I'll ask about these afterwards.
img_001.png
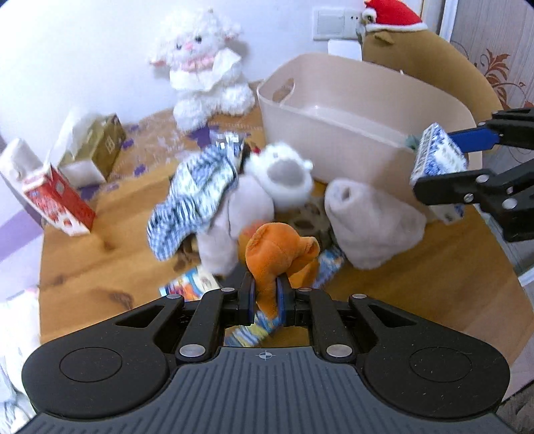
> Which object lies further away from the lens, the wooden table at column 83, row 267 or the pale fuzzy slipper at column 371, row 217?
the wooden table
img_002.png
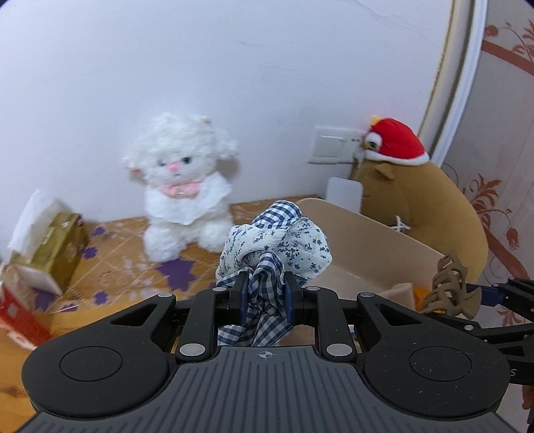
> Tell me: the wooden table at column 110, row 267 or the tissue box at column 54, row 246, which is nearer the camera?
the tissue box
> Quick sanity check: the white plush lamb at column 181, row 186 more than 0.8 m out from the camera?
no
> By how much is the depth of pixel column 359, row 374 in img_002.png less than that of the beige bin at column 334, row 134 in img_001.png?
0.199 m
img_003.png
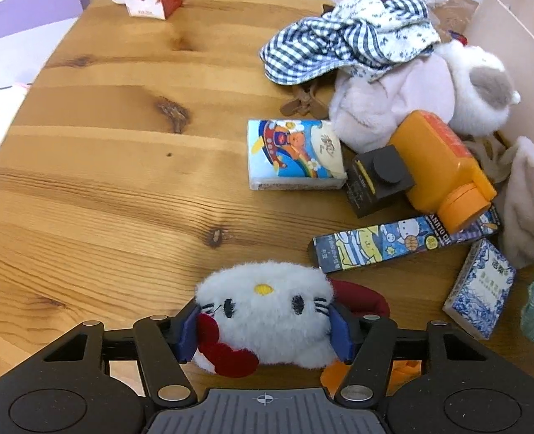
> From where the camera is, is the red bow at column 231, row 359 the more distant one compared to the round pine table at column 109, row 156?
no
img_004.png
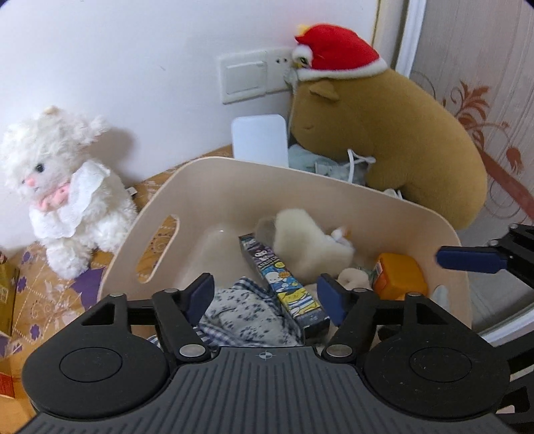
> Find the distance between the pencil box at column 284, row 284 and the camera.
0.219 m
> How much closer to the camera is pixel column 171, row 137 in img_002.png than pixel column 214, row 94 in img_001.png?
0.105 m
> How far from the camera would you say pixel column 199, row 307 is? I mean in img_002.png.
0.086 m
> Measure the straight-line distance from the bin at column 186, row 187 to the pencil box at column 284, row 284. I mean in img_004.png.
0.140 m
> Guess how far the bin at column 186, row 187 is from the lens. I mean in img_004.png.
0.254 m
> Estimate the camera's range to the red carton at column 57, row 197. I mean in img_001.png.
0.256 m
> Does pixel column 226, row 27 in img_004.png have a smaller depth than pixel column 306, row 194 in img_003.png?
no
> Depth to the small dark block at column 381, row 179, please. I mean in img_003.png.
0.185 m
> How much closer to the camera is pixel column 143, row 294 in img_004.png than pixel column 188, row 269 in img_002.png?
0.168 m
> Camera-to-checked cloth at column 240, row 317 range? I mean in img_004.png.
0.192 m
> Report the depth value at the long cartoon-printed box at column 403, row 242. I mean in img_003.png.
0.192 m
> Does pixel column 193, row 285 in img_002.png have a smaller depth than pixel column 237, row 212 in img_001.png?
no
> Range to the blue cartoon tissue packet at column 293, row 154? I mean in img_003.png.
0.210 m
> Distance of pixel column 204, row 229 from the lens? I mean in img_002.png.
0.386 m
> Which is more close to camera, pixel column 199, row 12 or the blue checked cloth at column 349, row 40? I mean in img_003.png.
the blue checked cloth at column 349, row 40
